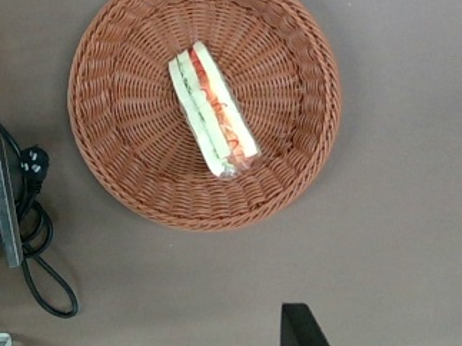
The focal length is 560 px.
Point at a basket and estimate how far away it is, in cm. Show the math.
Position in the image: (271, 50)
Edge pixels: (69, 97), (339, 97)
Apparent size = 339 - 69 = 270 px
Physical size ≈ 28.9 cm
Depth = focal length * physical size / apparent size = 560 * 28.9 / 270 = 59.9 cm
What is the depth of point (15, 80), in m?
0.658
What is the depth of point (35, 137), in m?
0.671
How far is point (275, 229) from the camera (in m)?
0.674
